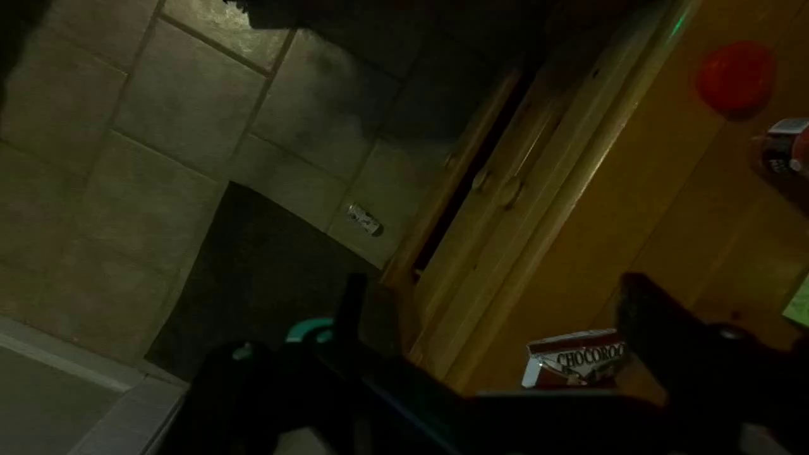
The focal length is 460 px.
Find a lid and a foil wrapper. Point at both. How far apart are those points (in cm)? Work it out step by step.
Lid: at (736, 76), depth: about 38.6 cm
Foil wrapper: at (574, 359), depth: about 41.1 cm
Offset in the image plane: about 27.4 cm
Depth offset = 41.1 - 38.6 = 2.5 cm
Straight-line distance = sqrt(offset in the image plane^2 + depth offset^2) = sqrt(27.4^2 + 2.5^2) = 27.5 cm
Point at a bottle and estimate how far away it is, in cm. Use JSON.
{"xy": [787, 148], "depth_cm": 38.7}
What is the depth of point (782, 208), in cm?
43.7
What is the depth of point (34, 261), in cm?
133.3
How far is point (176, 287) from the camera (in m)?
1.369
